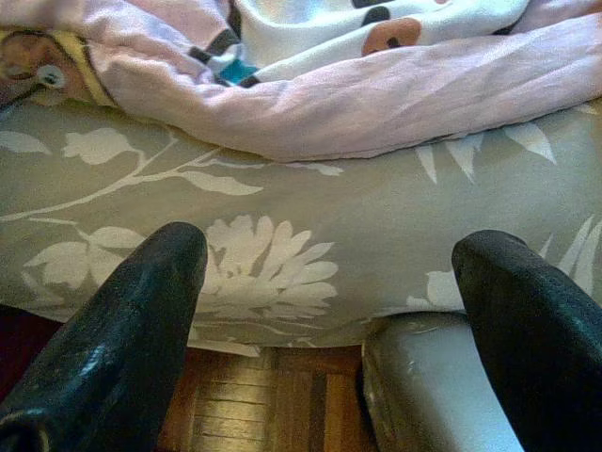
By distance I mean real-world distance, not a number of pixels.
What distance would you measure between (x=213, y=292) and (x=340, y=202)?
9.2 centimetres

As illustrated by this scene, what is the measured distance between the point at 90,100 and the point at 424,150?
7.13 inches

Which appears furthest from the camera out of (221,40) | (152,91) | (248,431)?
(248,431)

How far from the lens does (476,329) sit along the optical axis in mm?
90

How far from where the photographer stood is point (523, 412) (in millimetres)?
72

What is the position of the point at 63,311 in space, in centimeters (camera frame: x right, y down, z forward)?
(-18.8, 7.1, 29.6)

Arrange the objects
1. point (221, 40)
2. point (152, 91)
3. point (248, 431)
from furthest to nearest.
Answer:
point (248, 431) > point (221, 40) > point (152, 91)

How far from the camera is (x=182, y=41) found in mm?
199

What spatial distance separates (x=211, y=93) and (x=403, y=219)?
0.119m

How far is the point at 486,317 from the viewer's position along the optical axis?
8.5 centimetres

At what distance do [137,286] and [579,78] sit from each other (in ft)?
0.755

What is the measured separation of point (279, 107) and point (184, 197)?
76 mm

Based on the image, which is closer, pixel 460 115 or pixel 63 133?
pixel 460 115

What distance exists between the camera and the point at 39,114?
0.227 metres

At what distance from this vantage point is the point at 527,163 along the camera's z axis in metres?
0.206

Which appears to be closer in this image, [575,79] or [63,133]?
[575,79]

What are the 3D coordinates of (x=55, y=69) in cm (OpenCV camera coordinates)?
(-12.3, -7.4, 18.9)

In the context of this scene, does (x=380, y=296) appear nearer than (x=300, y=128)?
No

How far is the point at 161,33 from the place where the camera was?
19.3 centimetres

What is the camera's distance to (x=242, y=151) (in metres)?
0.206

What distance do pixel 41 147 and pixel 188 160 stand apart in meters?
0.091

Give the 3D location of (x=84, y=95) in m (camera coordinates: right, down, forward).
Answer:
(-0.116, -0.065, 0.201)

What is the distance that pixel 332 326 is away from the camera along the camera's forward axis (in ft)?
0.878
